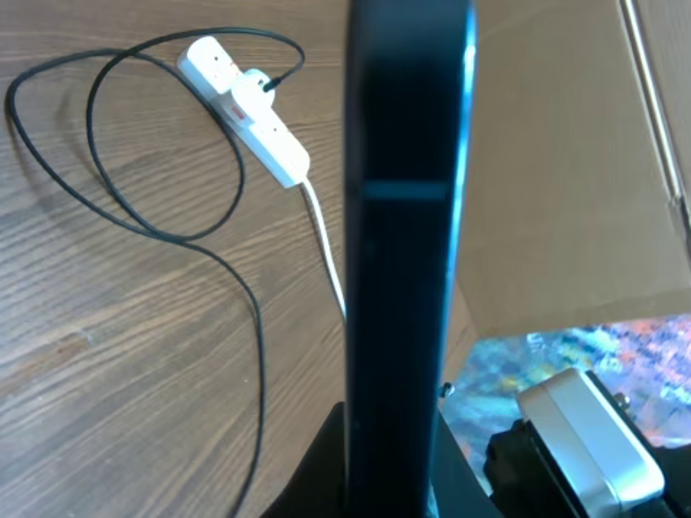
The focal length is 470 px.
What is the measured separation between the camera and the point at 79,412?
1.257 feet

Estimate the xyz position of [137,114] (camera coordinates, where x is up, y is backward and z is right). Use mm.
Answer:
(148, -486, -212)

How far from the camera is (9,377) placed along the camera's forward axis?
1.154 feet

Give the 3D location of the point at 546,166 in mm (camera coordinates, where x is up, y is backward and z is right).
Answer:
(177, -873, 383)

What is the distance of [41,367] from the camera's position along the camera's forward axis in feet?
1.209

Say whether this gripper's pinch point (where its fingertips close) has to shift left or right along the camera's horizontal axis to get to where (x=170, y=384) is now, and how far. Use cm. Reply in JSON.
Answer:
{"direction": "left", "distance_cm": 16.8}

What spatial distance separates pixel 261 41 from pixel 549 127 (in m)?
0.531

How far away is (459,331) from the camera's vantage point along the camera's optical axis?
99.1 centimetres

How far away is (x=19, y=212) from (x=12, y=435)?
17.0 centimetres

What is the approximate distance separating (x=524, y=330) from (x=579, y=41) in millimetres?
581

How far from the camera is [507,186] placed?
921mm

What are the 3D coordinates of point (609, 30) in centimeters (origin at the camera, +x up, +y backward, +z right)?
(38.1, -75.6, 44.1)

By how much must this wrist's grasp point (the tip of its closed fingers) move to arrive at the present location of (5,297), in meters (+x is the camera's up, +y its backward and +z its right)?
(0.005, -0.266, -0.259)

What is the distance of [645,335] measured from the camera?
911 mm

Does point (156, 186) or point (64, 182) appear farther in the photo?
point (156, 186)

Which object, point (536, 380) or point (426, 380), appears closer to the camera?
point (426, 380)

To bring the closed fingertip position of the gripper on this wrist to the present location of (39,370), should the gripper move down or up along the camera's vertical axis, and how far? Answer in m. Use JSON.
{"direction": "down", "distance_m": 0.052}

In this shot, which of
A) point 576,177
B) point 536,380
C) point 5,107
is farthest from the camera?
point 536,380

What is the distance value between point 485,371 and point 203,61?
2.979ft

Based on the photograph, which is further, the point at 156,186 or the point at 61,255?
the point at 156,186

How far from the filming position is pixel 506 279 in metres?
0.992

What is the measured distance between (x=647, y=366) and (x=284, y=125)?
86.0 centimetres

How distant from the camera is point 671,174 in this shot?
784 mm

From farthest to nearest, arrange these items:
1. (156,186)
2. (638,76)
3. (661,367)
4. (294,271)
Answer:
1. (661,367)
2. (638,76)
3. (294,271)
4. (156,186)

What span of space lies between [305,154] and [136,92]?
230mm

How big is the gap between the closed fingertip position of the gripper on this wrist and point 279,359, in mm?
485

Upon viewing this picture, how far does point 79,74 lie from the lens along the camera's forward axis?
44.8 centimetres
